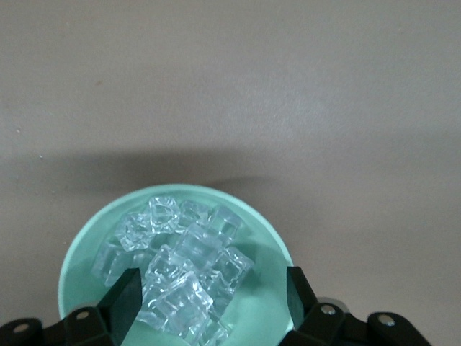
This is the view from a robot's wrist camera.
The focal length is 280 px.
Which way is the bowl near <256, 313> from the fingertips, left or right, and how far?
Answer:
Right by 2.7 cm
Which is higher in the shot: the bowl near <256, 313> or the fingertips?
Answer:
The fingertips
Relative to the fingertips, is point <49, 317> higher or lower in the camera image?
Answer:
Lower
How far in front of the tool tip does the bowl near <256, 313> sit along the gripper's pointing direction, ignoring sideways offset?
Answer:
About 1.5 cm
